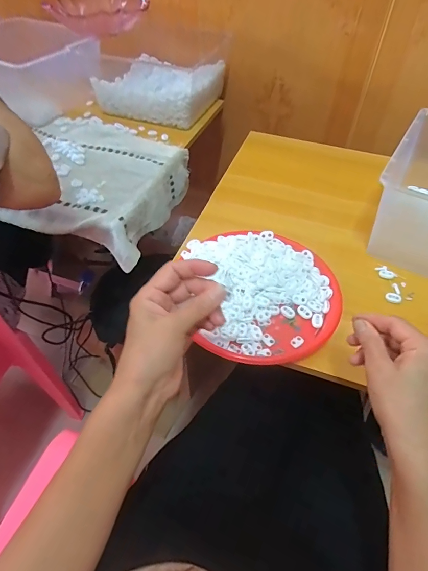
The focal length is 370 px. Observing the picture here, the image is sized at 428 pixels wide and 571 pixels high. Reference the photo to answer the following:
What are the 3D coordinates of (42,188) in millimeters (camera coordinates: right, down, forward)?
(-210, -119, 448)

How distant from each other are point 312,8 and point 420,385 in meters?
0.866

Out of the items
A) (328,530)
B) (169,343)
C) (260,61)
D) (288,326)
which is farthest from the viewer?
(260,61)

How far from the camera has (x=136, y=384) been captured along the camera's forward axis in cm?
28.6

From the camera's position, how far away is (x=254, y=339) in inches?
19.17

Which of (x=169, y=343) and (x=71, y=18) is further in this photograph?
(x=71, y=18)

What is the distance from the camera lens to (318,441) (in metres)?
0.465

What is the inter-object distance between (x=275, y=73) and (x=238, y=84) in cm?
9.9

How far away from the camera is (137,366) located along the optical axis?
0.286m

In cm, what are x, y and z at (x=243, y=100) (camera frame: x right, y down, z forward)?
(8.0, -50.2, 99.4)

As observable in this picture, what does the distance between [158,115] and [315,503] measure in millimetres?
812

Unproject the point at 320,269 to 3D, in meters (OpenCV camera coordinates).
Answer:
(0.160, -0.023, 0.547)

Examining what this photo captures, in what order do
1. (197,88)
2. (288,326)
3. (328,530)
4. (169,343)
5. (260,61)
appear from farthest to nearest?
(260,61) → (197,88) → (288,326) → (328,530) → (169,343)

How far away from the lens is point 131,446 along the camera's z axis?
304 mm

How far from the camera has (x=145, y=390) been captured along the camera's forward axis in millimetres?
291

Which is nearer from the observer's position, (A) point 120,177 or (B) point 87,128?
(A) point 120,177

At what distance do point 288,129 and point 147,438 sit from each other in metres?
0.924

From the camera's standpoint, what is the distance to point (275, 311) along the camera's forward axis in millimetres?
516

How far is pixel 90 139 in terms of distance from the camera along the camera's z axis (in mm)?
799

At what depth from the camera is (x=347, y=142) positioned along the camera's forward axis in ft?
3.219

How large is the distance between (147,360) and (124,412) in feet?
0.150

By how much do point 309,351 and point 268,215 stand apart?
0.299m
